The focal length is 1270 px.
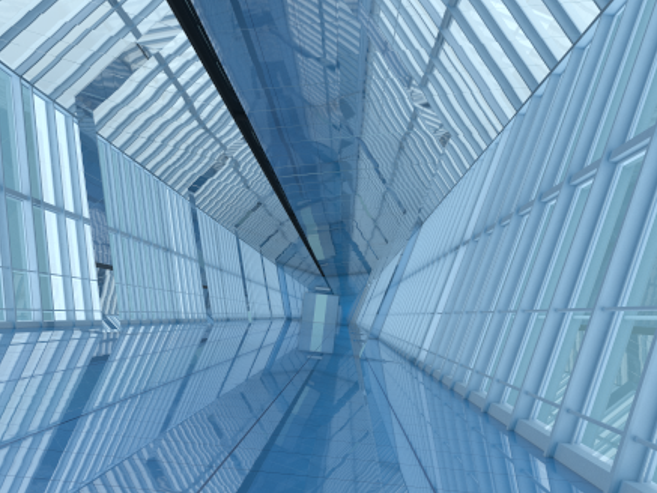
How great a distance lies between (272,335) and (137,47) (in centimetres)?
2194

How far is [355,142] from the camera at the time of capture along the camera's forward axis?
25057mm

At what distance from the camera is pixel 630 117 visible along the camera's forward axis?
430 inches

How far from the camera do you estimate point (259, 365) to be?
1786cm

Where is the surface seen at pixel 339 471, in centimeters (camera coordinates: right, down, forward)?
(6, 105, 687)

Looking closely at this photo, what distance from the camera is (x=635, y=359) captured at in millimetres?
19129

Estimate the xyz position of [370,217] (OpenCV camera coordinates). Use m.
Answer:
(1.47, -1.07, 45.81)

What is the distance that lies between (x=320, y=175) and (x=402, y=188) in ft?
19.0

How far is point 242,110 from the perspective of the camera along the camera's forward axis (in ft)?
68.5

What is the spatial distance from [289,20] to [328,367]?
6962mm

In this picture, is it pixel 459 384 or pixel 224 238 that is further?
pixel 224 238

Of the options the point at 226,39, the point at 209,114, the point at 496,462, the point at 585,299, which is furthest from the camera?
the point at 209,114

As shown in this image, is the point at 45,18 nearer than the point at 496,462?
No

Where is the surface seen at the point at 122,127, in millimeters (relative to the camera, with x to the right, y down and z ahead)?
(-4595, -2666, 29161)

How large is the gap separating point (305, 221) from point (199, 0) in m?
32.1

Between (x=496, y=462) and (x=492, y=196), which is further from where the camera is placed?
(x=492, y=196)

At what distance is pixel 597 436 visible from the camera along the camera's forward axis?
740 inches

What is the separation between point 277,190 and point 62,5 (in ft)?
65.4

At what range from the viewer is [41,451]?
648cm

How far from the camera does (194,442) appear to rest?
297 inches

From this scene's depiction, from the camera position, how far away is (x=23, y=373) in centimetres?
1175

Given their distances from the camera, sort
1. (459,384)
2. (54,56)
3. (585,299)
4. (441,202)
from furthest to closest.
(441,202) > (54,56) > (585,299) > (459,384)

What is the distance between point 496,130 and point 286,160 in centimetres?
457
